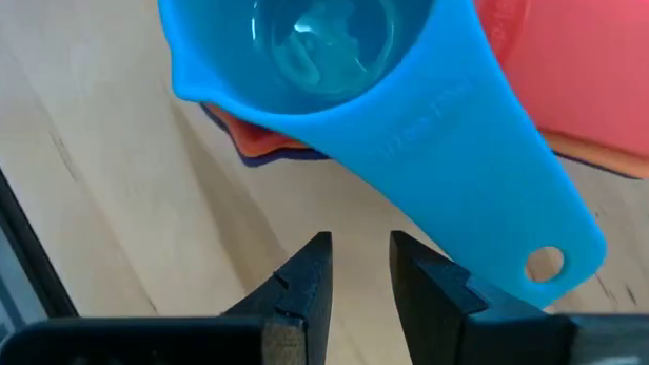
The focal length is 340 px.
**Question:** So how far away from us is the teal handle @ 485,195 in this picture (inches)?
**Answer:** Approx. 3 inches

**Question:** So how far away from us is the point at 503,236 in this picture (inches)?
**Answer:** Approx. 3 inches

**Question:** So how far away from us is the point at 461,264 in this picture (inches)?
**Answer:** Approx. 3 inches

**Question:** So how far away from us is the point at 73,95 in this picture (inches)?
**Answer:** Approx. 7 inches

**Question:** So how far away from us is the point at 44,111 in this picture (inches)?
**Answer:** Approx. 8 inches

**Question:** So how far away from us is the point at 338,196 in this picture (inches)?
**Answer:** Approx. 6 inches

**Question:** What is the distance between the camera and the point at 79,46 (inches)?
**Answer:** Approx. 7 inches

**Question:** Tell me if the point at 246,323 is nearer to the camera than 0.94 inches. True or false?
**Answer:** False

